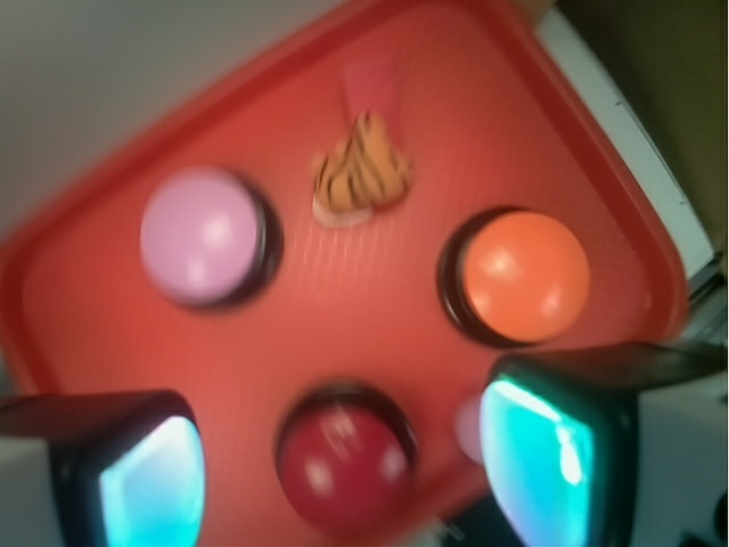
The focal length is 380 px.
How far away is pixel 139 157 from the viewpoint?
243 millimetres

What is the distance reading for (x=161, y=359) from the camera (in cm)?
24.6

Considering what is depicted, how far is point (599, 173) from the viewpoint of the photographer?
236 mm

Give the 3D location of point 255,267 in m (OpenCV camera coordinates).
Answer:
(-0.053, -0.007, 0.220)

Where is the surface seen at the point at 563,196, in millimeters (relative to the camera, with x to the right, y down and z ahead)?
(144, -55, 243)

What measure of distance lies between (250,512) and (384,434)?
0.368ft

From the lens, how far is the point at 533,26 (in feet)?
0.77

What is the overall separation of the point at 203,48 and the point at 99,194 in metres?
0.12

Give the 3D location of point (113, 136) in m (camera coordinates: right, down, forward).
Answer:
(-0.165, -0.101, 0.255)

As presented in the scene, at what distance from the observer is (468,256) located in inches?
8.32

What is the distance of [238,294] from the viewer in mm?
227

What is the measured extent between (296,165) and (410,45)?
0.12 meters

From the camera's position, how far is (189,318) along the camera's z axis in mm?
246

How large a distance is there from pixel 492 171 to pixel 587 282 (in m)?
0.09

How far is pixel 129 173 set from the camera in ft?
0.81

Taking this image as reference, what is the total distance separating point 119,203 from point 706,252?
0.42 m

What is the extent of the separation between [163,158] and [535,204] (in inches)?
9.93

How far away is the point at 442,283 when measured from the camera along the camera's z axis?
23.3cm
